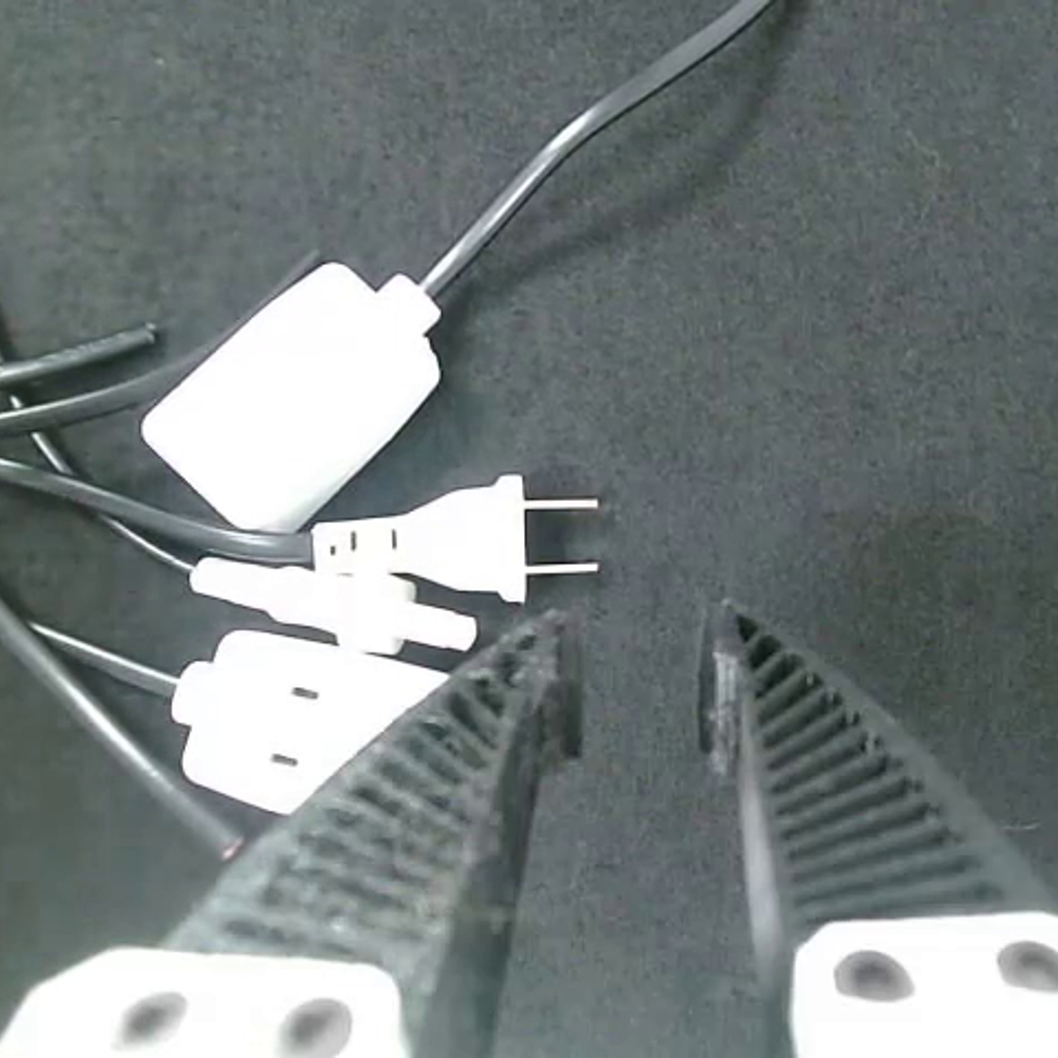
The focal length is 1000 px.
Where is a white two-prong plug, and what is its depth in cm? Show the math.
Location: (461, 541)
Edge pixels: (450, 587), (465, 489)
Apparent span = sqrt((465 - 450)^2 + (587 - 489)^2) = 99 px
Physical span: about 1.8 cm
Depth = focal length * physical span / apparent span = 1000 * 1.8 / 99 = 18.2 cm
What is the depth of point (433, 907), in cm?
8.5
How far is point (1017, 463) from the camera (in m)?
0.204
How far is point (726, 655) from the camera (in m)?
0.129
